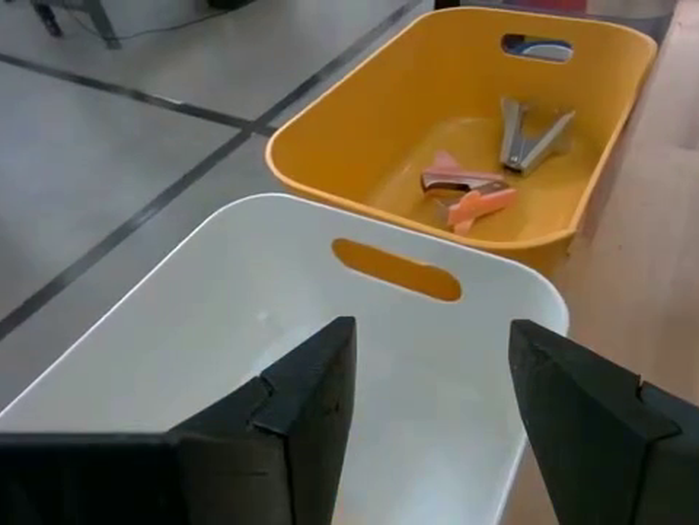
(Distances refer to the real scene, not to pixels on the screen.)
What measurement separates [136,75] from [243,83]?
689 millimetres

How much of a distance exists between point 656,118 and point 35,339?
1.589m

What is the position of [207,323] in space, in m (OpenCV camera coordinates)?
(-0.061, 0.026, 0.210)

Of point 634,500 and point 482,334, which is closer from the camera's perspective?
point 634,500

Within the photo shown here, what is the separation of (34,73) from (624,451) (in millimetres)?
3508

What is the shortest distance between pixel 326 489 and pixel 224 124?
2.218m

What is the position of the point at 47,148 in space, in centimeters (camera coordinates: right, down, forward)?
(-132.9, -50.6, 220.8)

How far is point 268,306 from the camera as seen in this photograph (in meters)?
0.235

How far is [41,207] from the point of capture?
188.9cm

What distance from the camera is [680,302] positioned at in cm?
22.4

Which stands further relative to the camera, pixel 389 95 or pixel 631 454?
pixel 389 95

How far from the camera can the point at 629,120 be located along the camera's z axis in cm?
33.5

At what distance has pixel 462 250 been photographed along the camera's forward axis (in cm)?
16.7

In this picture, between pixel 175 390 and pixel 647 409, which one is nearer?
pixel 647 409

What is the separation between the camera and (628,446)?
0.195ft

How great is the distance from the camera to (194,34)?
2.965m

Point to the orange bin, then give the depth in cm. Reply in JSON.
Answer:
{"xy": [463, 108], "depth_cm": 35.2}

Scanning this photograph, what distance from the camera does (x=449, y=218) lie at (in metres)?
0.270
